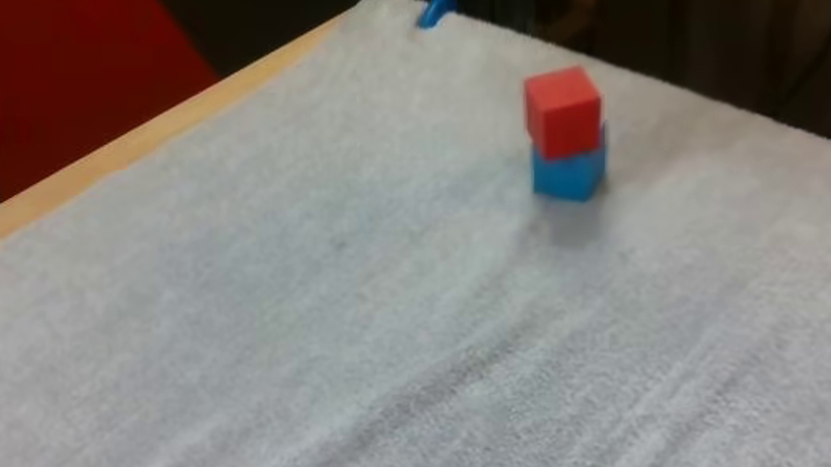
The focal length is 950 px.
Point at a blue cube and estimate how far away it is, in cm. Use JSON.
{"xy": [567, 175], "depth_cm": 60.3}
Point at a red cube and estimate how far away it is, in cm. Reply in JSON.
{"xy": [563, 101], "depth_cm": 58.3}
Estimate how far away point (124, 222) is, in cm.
61.2
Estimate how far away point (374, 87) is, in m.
0.708
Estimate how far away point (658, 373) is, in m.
0.504
